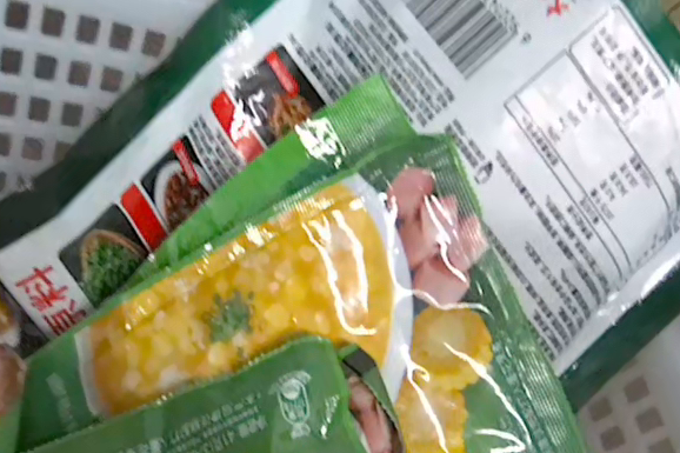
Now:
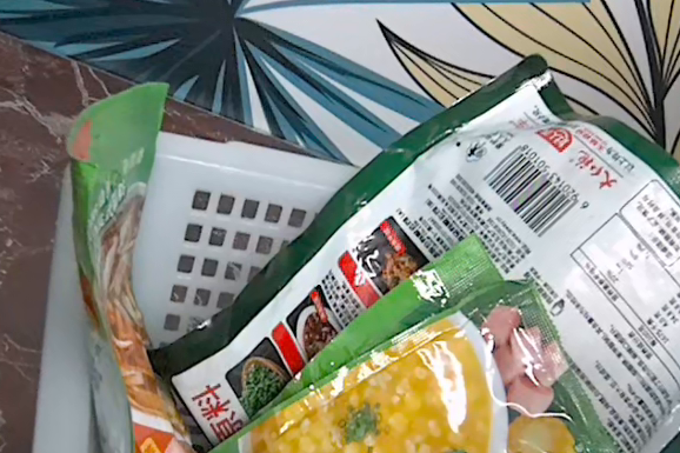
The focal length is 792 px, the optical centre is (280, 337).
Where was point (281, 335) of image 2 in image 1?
[135, 201]
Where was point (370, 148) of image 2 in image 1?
out of view
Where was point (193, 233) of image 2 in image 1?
[11, 61]
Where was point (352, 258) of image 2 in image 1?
[229, 99]
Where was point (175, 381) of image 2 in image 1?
out of view
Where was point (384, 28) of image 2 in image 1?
out of view
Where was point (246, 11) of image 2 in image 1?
out of view
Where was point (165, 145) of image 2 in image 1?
out of view
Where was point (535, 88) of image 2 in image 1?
out of view
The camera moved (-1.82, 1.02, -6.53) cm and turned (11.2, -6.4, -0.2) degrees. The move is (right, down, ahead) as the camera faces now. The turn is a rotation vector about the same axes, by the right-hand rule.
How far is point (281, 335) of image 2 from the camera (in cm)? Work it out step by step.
Same point in image 1: (135, 201)
Lens distortion: small, but non-square pixels can throw off triangulation
Estimated depth ≈ 31.4 cm
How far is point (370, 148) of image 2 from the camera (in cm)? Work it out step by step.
Same point in image 1: out of view, so can't triangulate
Estimated depth ≈ 57.0 cm
